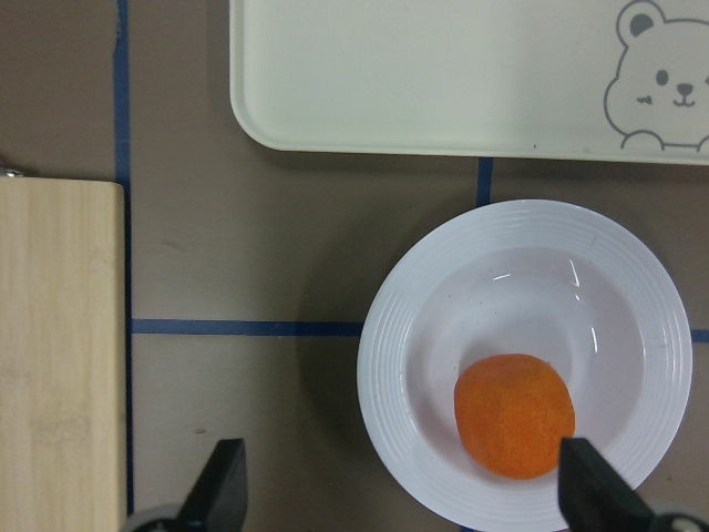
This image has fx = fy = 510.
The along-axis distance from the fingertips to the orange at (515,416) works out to 0.141 metres.
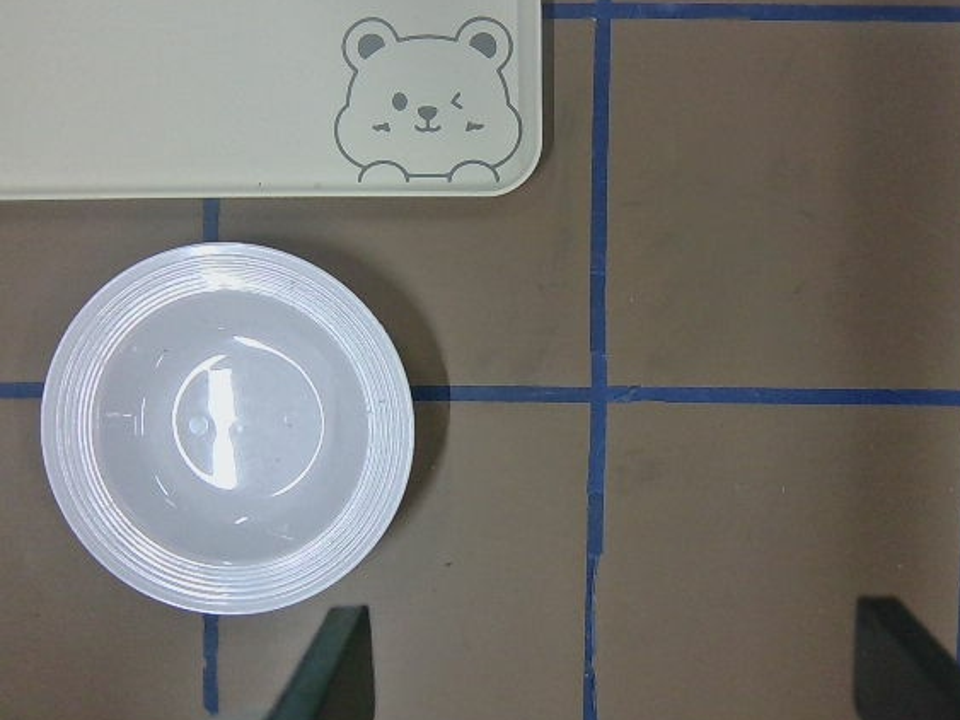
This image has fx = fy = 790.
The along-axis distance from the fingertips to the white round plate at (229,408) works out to 0.339 metres.
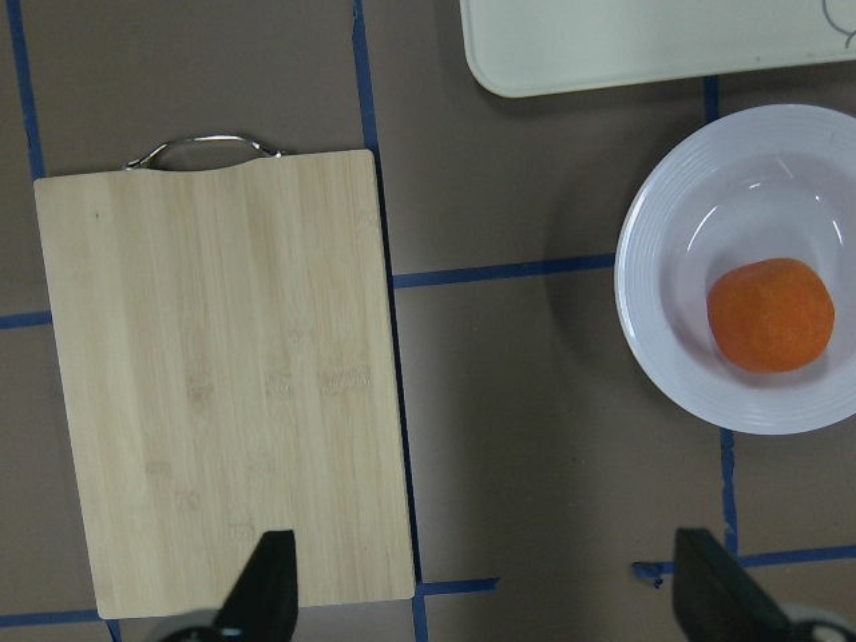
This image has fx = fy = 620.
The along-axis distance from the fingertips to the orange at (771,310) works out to 0.233 metres.
